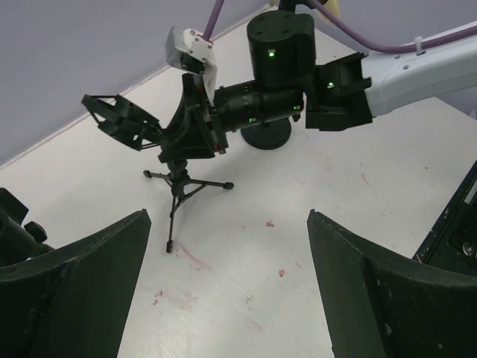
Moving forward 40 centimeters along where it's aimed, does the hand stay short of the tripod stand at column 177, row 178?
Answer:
No
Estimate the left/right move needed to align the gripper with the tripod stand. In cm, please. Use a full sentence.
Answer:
For the fingers to line up with the tripod stand, the hand should shift 9.8 centimeters left.
